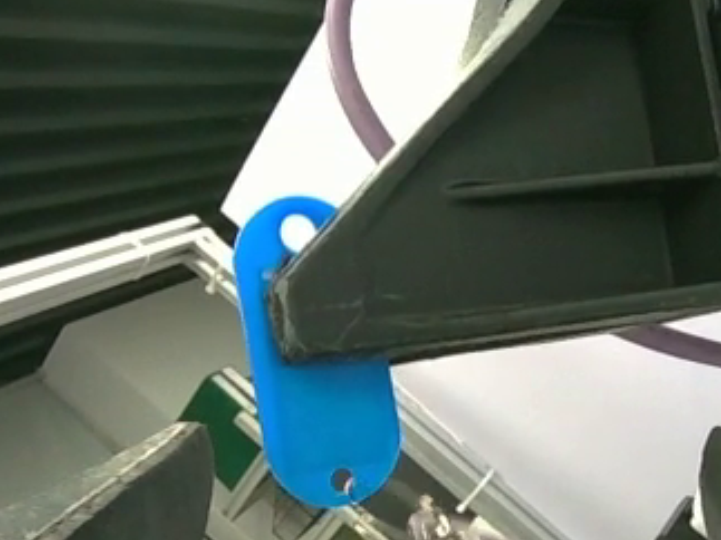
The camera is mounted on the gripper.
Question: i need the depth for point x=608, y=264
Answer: 15.3 centimeters

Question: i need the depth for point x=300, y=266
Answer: 13.4 centimeters

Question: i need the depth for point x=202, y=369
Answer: 378.8 centimeters

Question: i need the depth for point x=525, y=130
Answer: 15.3 centimeters

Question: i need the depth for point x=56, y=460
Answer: 369.2 centimeters

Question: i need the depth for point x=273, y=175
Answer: 90.0 centimeters

